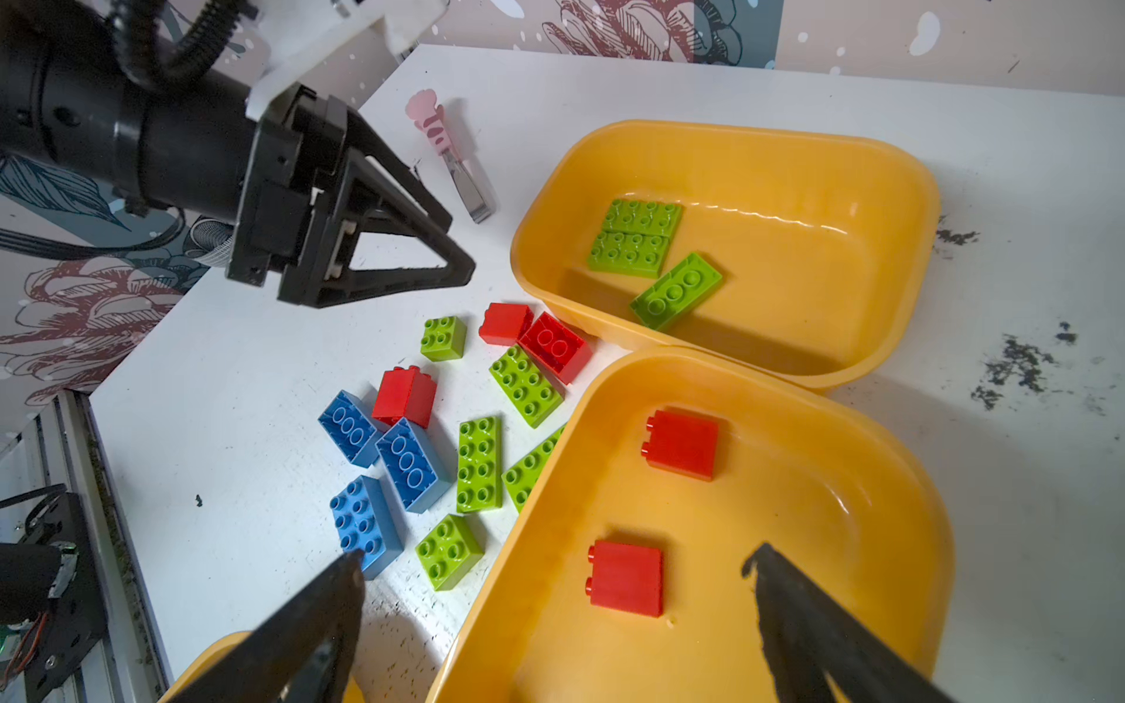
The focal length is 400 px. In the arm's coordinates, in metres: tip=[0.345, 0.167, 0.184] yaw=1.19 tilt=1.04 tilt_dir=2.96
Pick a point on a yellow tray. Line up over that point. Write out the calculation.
Yellow tray: pixel (853, 487)
Where the gripper would land: (644, 585)
Offset right in the picture ≈ 0.112 m
Offset up in the picture ≈ 0.041 m
Picture right, in the arm's axes = (cos(yaw), sin(yaw)) = (cos(1.19), sin(1.19)) = (0.372, 0.928)
Picture up, in the arm's axes = (-sin(yaw), cos(yaw)) = (-0.928, 0.372)
Move = offset right × picture right + offset up × picture up = 0.112 × (0.372, 0.928) + 0.041 × (-0.928, 0.372) = (0.004, 0.119) m
Target = tip + move = (0.345, 0.167) + (0.004, 0.119) = (0.349, 0.286) m
Distance to move = √(0.004² + 0.119²) = 0.119 m
Lined up already (within 0.02 m)? 0.119 ≥ 0.02, so no
